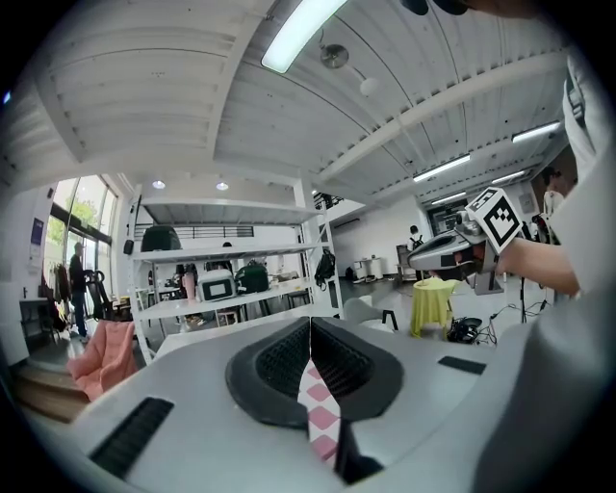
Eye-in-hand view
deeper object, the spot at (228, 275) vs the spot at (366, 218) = the spot at (366, 218)
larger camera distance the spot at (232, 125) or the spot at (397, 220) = the spot at (397, 220)
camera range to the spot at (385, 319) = 128cm
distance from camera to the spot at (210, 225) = 152cm
